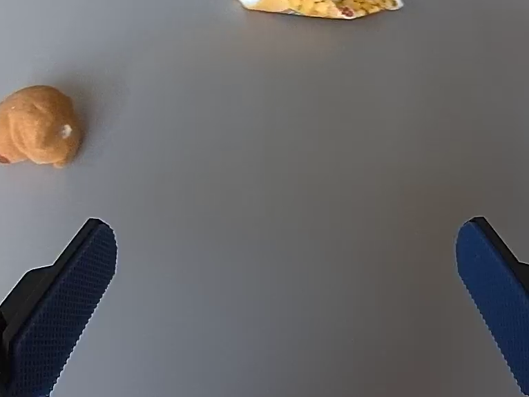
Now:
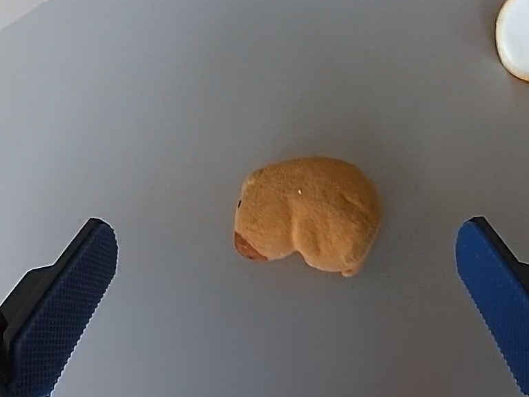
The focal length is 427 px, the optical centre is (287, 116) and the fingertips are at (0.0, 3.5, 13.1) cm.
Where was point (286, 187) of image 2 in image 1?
[8, 106]
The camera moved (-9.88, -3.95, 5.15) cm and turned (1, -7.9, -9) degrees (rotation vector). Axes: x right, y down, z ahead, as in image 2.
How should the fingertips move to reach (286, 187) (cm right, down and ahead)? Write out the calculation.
Match in image 1: (8, 106)
Lens distortion: too large to triangulate
Depth by eye ≈ 12.3 cm
Right of the camera = (x - centre x) · depth / focal length = (286 - 287) · 12.3 / 427 = 0.0 cm
Down from the camera = (y - centre y) · depth / focal length = (187 - 116) · 12.3 / 427 = 2.0 cm
From the fingertips = (right, down, depth) - fingertips = (0.0, 2.0, 12.3) - (0.0, 3.5, 13.1) = (0.0, -1.5, -0.8) cm
Between the fingers? maybe
